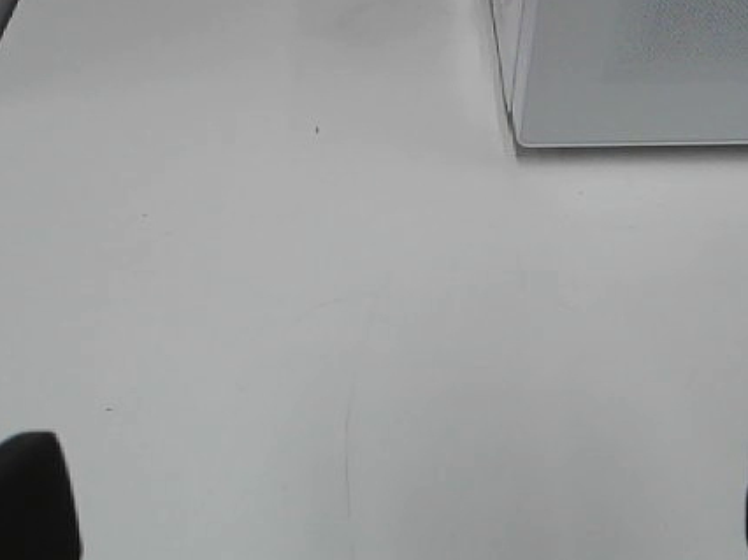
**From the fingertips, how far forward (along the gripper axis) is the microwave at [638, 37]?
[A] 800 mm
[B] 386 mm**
B

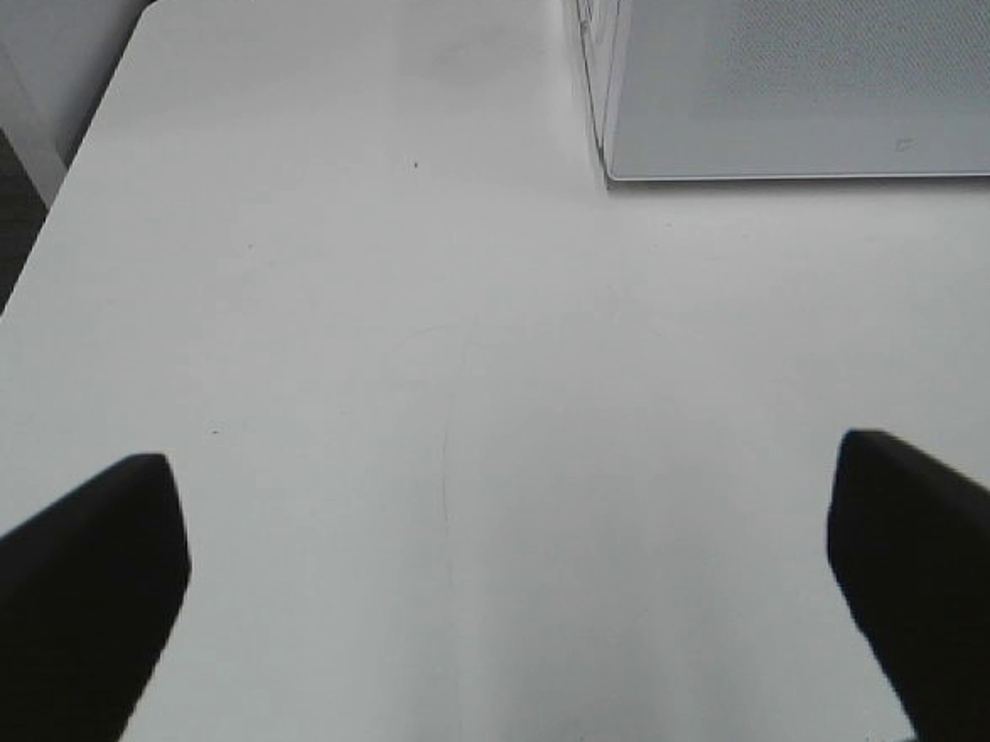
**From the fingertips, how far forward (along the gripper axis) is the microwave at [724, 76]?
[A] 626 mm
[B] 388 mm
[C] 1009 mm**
B

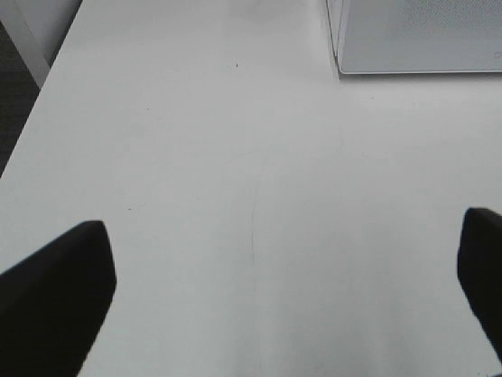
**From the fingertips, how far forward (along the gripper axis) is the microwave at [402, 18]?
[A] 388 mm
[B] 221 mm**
A

